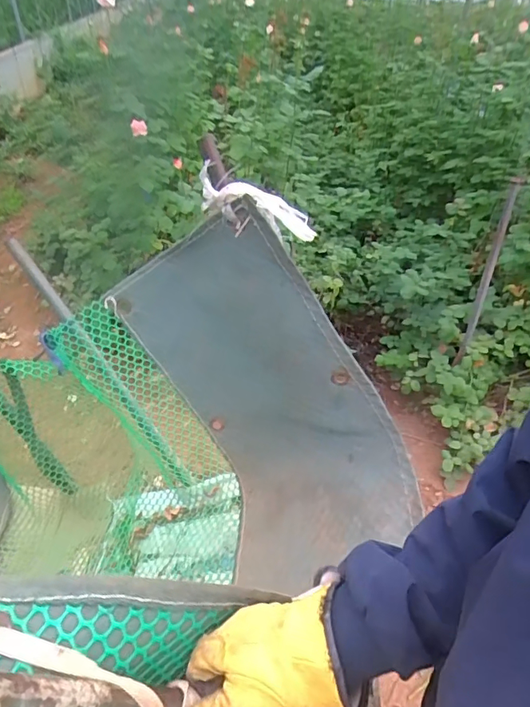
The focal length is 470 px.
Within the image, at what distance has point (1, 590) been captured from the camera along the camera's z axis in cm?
35.5

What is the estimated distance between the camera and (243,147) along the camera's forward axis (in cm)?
149.7

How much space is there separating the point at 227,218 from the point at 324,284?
1.020 m

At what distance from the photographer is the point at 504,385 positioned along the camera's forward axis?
5.203ft

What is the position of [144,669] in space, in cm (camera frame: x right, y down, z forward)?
(-9.7, 25.6, 37.8)

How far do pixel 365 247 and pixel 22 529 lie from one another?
5.818 ft

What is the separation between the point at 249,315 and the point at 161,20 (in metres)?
1.673

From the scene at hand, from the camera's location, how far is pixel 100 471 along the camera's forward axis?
1.620 m

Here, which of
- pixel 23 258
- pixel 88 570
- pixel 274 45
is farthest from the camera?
pixel 274 45

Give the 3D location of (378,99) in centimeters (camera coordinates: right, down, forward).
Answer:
(59.8, -133.6, 245.7)

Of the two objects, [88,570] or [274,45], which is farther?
[274,45]

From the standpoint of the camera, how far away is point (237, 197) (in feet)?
2.067

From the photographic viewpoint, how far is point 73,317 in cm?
81.3

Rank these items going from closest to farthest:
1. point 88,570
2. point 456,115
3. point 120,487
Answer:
point 88,570 → point 120,487 → point 456,115

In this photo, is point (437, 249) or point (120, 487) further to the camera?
point (437, 249)

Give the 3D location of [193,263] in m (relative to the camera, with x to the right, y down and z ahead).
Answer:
(-0.111, -0.139, 0.726)

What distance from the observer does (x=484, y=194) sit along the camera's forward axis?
1.719 meters

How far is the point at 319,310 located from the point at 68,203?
5.816 feet

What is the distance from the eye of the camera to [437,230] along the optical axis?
1.657 metres

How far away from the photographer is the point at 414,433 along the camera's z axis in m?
1.658

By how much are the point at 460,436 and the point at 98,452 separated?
4.079 ft

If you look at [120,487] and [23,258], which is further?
[120,487]

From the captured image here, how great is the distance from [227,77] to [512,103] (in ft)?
3.808
